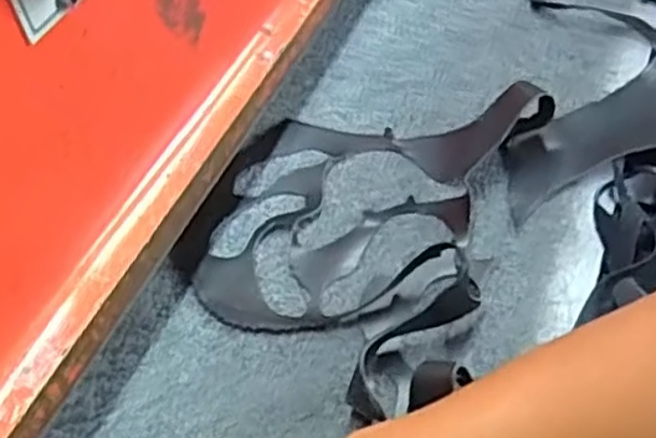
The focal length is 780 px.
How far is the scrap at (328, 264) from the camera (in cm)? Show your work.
Edges: (219, 320), (530, 81)
Real span ~ 26.9 cm
Span in pixels = sqrt((530 - 219)**2 + (320 - 81)**2) = 392 px
Distance = focal length * real span / span in pixels = 780 * 26.9 / 392 = 53.5 cm
